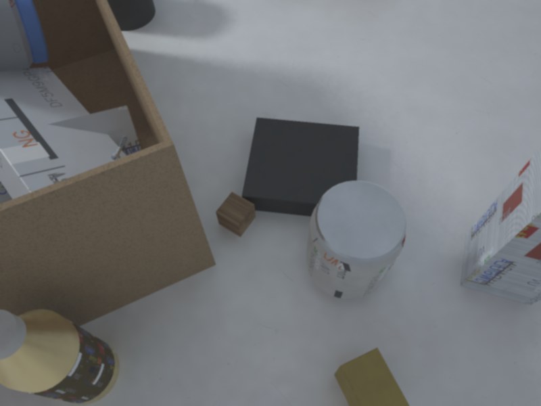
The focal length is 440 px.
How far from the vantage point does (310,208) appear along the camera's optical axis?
0.496 metres

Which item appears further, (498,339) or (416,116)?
(416,116)

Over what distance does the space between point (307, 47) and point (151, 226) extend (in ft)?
1.325

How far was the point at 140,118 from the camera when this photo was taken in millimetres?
585

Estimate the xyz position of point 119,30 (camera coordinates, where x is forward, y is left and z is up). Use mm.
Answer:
(349, 119, 135)

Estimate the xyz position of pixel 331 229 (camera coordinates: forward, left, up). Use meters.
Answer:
(0.389, -0.054, -0.023)

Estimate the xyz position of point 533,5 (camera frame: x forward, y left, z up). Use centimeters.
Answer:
(68.1, -40.5, 30.3)

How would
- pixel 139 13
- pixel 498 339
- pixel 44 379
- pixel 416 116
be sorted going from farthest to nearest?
pixel 139 13 > pixel 416 116 > pixel 498 339 > pixel 44 379

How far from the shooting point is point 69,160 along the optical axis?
381 millimetres

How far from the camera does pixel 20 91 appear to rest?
42.4 centimetres

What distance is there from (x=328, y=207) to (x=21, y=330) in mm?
255

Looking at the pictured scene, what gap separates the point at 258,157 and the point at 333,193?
0.453 feet

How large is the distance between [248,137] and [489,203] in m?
0.301

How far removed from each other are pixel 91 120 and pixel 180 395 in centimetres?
27.4

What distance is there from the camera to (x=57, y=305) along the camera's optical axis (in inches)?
15.77

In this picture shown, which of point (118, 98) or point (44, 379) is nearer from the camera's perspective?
point (44, 379)

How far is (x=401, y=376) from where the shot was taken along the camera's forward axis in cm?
42.7

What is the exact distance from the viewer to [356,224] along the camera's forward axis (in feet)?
1.281

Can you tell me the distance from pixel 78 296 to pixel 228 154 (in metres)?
0.244

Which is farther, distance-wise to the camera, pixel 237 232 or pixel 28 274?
pixel 237 232

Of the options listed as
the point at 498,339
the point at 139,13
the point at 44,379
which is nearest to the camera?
the point at 44,379

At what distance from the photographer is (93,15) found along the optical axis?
59.4 centimetres

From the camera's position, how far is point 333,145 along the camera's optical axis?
522 millimetres
